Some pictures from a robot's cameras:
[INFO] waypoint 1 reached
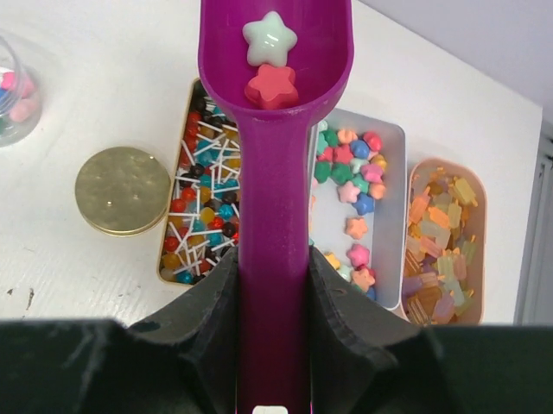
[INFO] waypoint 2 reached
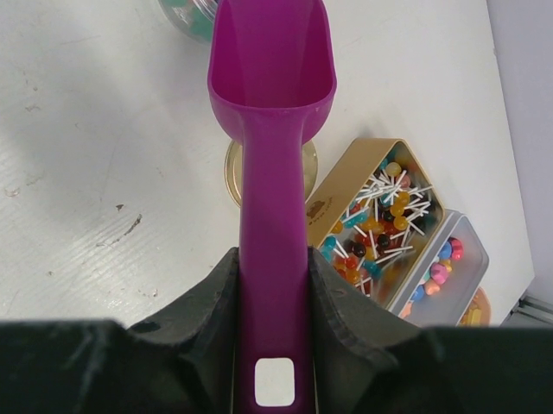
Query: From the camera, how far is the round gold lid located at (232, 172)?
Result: 29.1 cm.
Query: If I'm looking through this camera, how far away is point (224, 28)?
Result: 18.2 cm.
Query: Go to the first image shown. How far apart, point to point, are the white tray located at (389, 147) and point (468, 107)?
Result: 17.8 cm.
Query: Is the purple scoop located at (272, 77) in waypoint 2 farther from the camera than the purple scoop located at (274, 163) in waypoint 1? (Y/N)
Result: Y.
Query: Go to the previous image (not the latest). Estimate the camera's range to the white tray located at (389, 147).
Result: 39.3 cm.
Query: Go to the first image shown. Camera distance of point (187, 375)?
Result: 5.3 cm.
